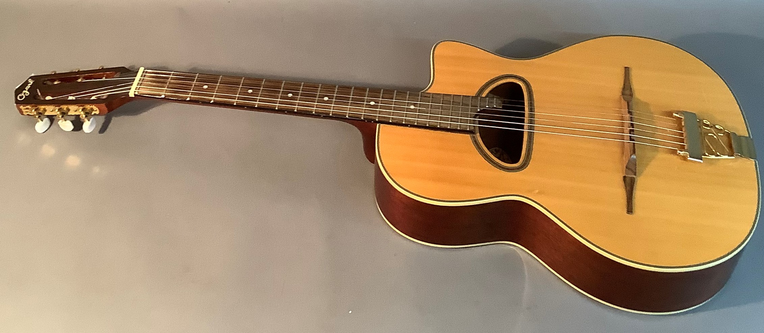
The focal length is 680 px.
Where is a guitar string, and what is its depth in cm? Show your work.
Pixel: (469, 118)
Edges: (98, 95), (675, 136)
Apparent size = √((675 − 98)² + (136 − 95)²) = 578 px
Actual size ≈ 77.6 cm
Distance from the camera = focal length × actual size / apparent size = 680 × 77.6 / 578 = 91.3 cm
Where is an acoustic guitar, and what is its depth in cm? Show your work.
Pixel: (522, 153)
Edges: (30, 79), (757, 196)
Apparent size = √((757 − 30)² + (196 − 79)²) = 736 px
Actual size ≈ 98.1 cm
Distance from the camera = focal length × actual size / apparent size = 680 × 98.1 / 736 = 90.6 cm
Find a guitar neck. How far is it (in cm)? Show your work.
Pixel: (317, 98)
Edges: (134, 83), (500, 104)
Apparent size = √((500 − 134)² + (104 − 83)²) = 367 px
Actual size ≈ 50.8 cm
Distance from the camera = focal length × actual size / apparent size = 680 × 50.8 / 367 = 94.1 cm
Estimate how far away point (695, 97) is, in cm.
93.7
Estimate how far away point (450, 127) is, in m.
0.911
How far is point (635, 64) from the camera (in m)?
0.975
